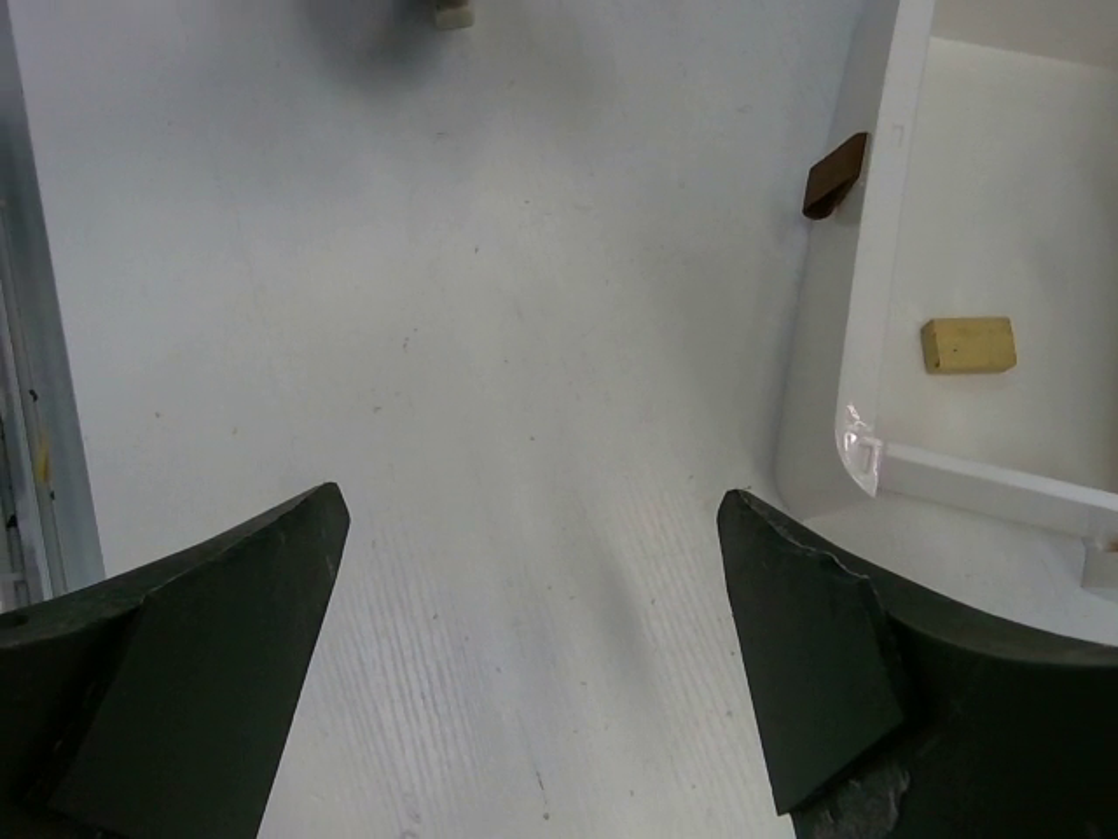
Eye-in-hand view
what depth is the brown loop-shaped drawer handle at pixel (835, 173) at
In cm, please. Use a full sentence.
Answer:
In this image, the depth of the brown loop-shaped drawer handle at pixel (835, 173) is roughly 27.4 cm.
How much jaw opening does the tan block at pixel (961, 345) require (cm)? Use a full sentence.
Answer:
To grasp the tan block at pixel (961, 345), the gripper must open about 2.4 cm.
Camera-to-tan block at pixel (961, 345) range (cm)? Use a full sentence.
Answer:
The camera sees the tan block at pixel (961, 345) at a depth of 28.8 cm.
